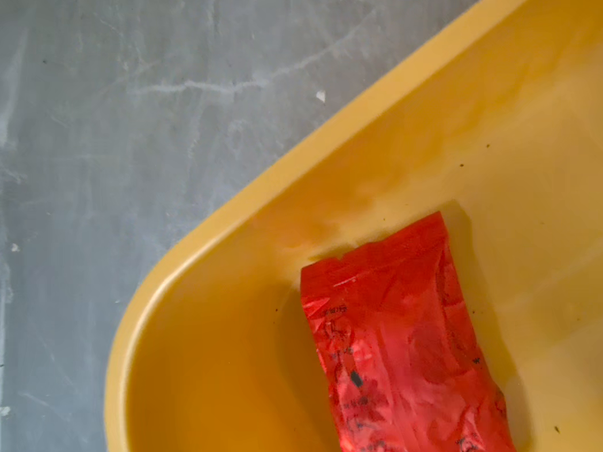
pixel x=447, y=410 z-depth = 0.111 metres
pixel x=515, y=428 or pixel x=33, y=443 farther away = Pixel x=33, y=443
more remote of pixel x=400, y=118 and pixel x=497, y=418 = Pixel x=497, y=418
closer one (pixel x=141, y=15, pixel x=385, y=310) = Pixel x=385, y=310
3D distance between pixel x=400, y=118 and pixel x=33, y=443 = 0.209 metres
